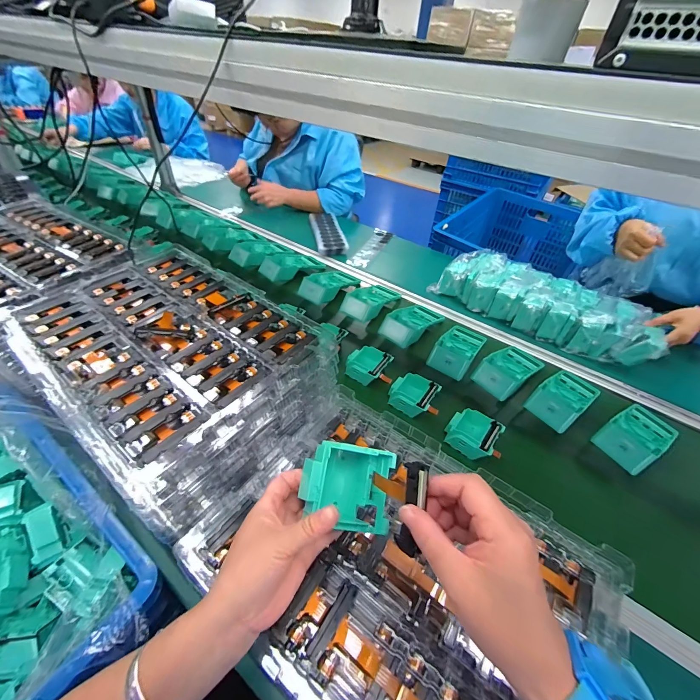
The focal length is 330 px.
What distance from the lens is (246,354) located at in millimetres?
407

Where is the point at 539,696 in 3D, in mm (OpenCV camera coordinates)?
(109, 200, 188)

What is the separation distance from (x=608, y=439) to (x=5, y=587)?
2.909 ft

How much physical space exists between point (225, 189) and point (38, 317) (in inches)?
53.25

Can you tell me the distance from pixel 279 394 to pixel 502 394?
0.460 metres

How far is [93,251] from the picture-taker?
57.8 centimetres

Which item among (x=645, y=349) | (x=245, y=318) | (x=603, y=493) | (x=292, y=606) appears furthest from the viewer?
(x=645, y=349)

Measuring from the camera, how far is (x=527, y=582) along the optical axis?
0.197 metres

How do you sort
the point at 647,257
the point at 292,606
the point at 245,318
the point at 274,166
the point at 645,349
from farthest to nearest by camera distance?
the point at 274,166
the point at 647,257
the point at 645,349
the point at 245,318
the point at 292,606

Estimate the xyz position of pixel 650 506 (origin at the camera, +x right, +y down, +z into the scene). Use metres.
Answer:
(0.478, 0.249, 0.517)

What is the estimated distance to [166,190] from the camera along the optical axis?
1345 millimetres

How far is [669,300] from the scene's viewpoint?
87.7 cm

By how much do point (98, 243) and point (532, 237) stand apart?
5.927 ft

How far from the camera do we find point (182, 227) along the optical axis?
1.059 m

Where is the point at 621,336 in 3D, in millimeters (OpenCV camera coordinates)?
(604, -31, 726)

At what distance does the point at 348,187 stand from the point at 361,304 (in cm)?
71.2

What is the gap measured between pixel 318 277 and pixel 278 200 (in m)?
0.500

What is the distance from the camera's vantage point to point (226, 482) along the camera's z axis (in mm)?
374

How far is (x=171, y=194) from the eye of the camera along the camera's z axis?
1328 mm

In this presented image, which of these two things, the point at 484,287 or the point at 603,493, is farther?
the point at 484,287

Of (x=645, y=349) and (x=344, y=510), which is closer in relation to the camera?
(x=344, y=510)

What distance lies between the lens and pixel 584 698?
0.188 m

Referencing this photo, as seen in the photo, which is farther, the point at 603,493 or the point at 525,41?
the point at 603,493
